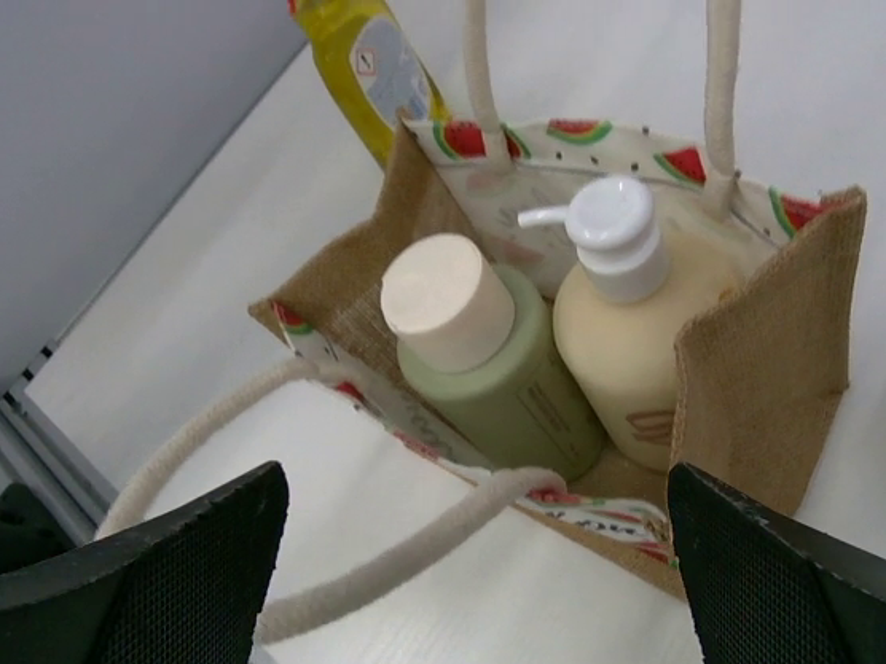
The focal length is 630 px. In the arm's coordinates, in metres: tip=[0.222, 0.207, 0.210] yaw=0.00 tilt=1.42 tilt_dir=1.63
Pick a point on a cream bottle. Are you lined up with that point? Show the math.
Cream bottle: pixel (641, 279)
Spot straight below the gripper: (631, 619)
Offset right in the picture: about 0.042 m
Offset up in the picture: about 0.086 m
Picture right, in the arm's axes = (cos(yaw), sin(yaw)) = (cos(0.00), sin(0.00)) = (1.000, 0.000)
Picture up, in the arm's axes = (-sin(yaw), cos(yaw)) = (0.000, 1.000)
Move = offset right * picture right + offset up * picture up = 0.042 * (1.000, 0.000) + 0.086 * (0.000, 1.000) = (0.042, 0.086) m
Target = tip + move = (0.222, 0.207) + (0.042, 0.086) = (0.264, 0.293) m
Distance to move = sqrt(0.042^2 + 0.086^2) = 0.096 m
Lined up (within 0.02 m)? 0.096 >= 0.02, so no
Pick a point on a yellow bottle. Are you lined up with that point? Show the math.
Yellow bottle: pixel (375, 78)
Spot straight below the gripper: (631, 619)
Offset right in the picture: about -0.120 m
Offset up in the picture: about 0.356 m
Picture right, in the arm's axes = (cos(yaw), sin(yaw)) = (cos(0.00), sin(0.00)) = (1.000, 0.000)
Picture up, in the arm's axes = (-sin(yaw), cos(yaw)) = (0.000, 1.000)
Move = offset right * picture right + offset up * picture up = -0.120 * (1.000, 0.000) + 0.356 * (0.000, 1.000) = (-0.120, 0.356) m
Target = tip + move = (0.222, 0.207) + (-0.120, 0.356) = (0.102, 0.563) m
Distance to move = sqrt((-0.120)^2 + 0.356^2) = 0.376 m
Lined up (within 0.02 m)? 0.376 >= 0.02, so no
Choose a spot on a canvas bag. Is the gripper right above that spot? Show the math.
Canvas bag: pixel (765, 357)
Spot straight below the gripper: (631, 619)
Offset right in the picture: about 0.079 m
Offset up in the picture: about 0.071 m
Picture right, in the arm's axes = (cos(yaw), sin(yaw)) = (cos(0.00), sin(0.00)) = (1.000, 0.000)
Picture up, in the arm's axes = (-sin(yaw), cos(yaw)) = (0.000, 1.000)
Move = offset right * picture right + offset up * picture up = 0.079 * (1.000, 0.000) + 0.071 * (0.000, 1.000) = (0.079, 0.071) m
Target = tip + move = (0.222, 0.207) + (0.079, 0.071) = (0.301, 0.278) m
Distance to move = sqrt(0.079^2 + 0.071^2) = 0.106 m
Lined up (within 0.02 m)? 0.106 >= 0.02, so no
